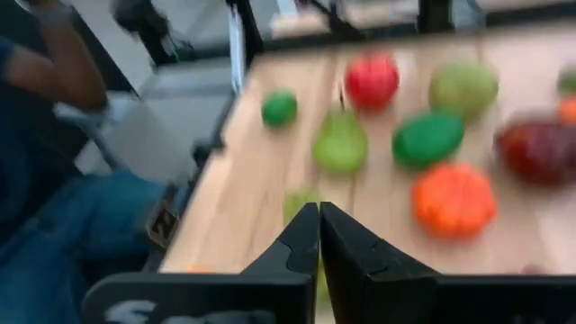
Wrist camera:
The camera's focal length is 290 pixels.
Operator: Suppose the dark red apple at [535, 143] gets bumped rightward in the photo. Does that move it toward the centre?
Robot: no
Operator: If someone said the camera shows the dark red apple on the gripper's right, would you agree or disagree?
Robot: agree
